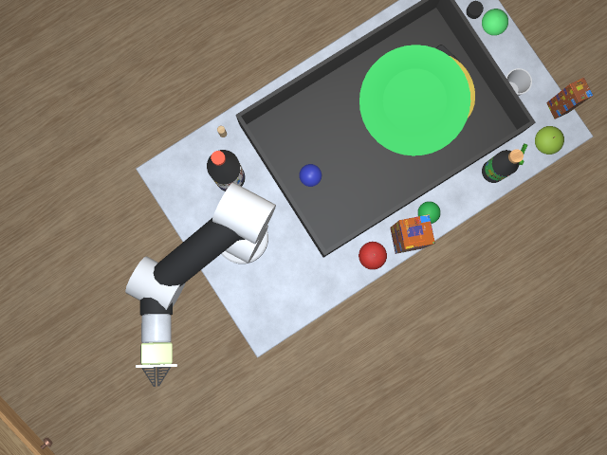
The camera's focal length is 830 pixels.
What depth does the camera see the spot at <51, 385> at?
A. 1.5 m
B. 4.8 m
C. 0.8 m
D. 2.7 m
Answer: D
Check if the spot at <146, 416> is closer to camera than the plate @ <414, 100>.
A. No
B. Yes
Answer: A
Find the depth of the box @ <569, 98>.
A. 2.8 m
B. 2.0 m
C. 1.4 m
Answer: B
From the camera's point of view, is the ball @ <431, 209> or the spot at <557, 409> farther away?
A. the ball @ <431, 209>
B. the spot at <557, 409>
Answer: B
